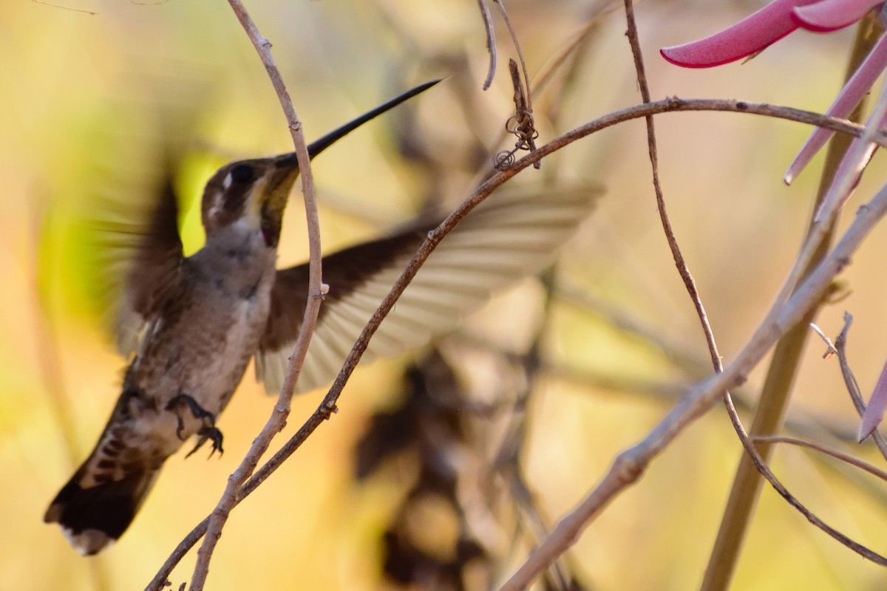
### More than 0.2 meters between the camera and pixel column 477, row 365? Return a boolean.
True

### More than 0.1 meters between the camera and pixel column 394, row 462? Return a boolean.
True

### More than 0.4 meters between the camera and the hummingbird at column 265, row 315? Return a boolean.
False

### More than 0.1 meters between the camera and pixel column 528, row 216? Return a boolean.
True

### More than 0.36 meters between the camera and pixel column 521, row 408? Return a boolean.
False

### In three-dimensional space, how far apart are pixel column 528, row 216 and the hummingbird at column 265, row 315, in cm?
5.5 centimeters

